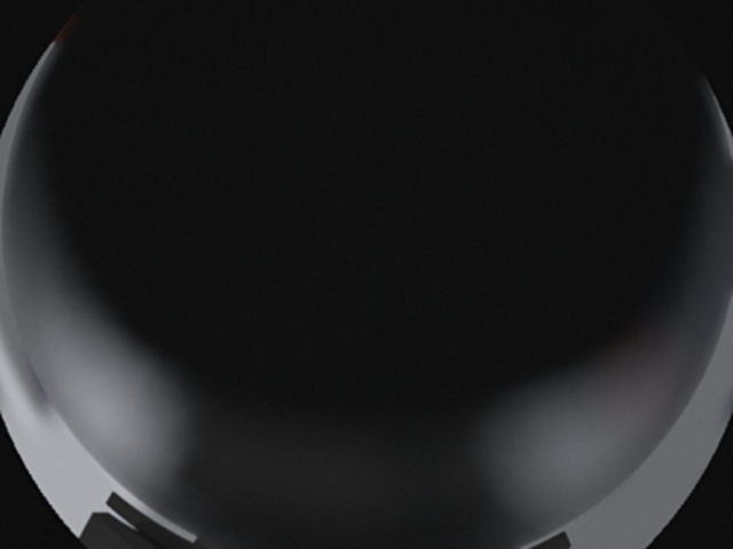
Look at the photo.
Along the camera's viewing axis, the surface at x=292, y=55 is 0.1 centimeters out.
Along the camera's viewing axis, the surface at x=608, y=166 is 0.1 centimeters out.
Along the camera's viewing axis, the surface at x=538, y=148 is 0.1 centimeters out.
